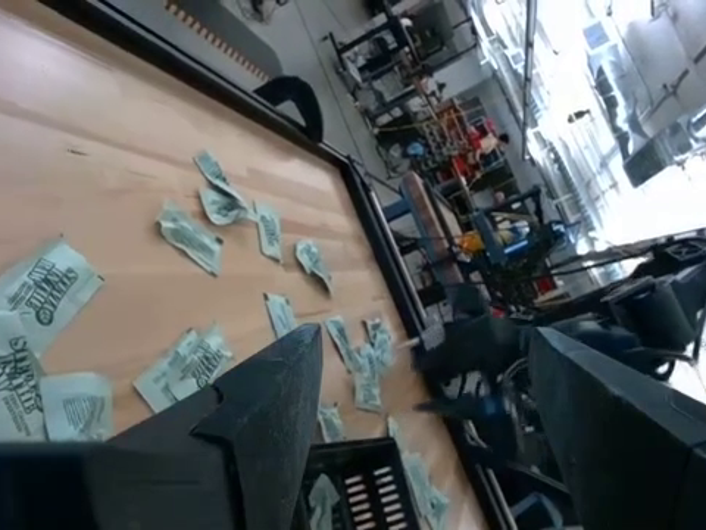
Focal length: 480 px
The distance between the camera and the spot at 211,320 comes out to 0.332 m.
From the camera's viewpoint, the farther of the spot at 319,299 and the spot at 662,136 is the spot at 662,136.
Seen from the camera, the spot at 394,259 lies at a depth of 0.826 m.
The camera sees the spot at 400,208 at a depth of 1.794 m.
